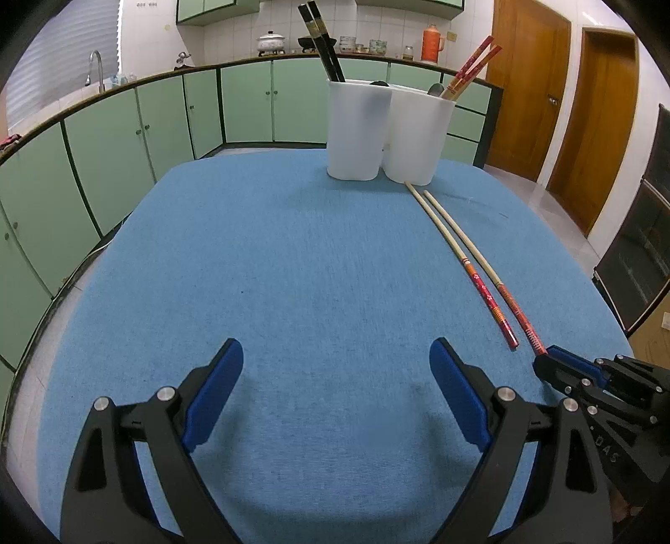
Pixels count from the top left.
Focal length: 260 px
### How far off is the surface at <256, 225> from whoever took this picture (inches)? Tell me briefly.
9.0 inches.

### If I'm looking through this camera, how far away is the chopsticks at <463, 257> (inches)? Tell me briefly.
Approximately 8.1 inches.

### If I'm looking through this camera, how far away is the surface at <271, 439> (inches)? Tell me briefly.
About 4.2 inches from the camera.

